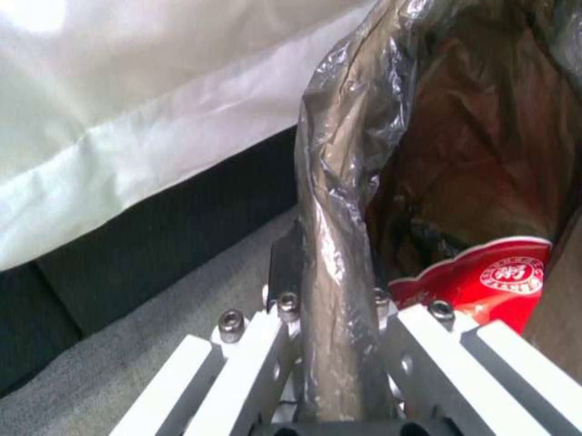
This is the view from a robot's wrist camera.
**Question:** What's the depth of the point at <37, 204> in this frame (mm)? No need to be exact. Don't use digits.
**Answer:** one hundred eleven millimetres

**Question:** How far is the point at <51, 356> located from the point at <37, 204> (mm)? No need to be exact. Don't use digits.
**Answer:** one hundred twenty-one millimetres

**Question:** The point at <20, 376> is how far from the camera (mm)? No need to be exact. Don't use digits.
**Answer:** one hundred eighty-two millimetres

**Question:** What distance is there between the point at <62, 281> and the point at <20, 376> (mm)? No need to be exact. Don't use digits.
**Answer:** fifty-nine millimetres

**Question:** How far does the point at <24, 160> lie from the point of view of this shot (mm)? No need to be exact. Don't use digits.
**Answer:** one hundred three millimetres

